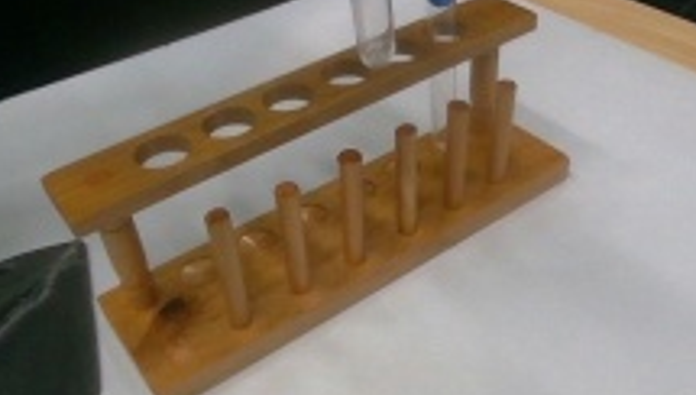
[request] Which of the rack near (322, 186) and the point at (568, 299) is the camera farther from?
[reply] the rack near (322, 186)
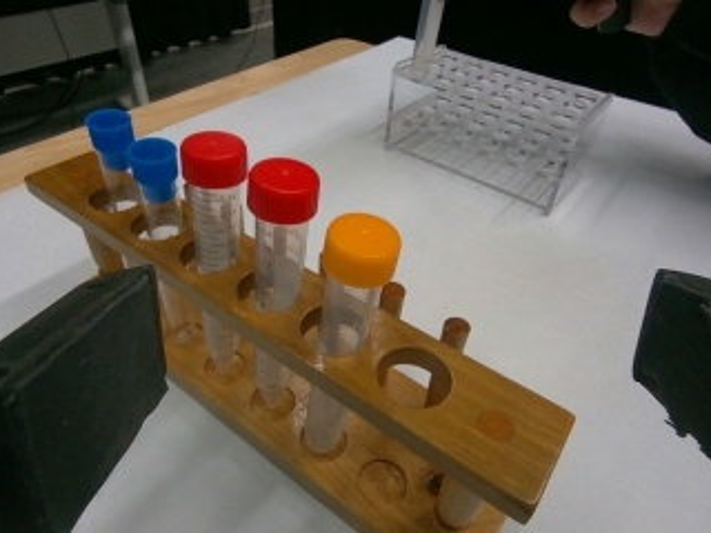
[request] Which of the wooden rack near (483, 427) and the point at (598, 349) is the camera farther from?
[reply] the point at (598, 349)
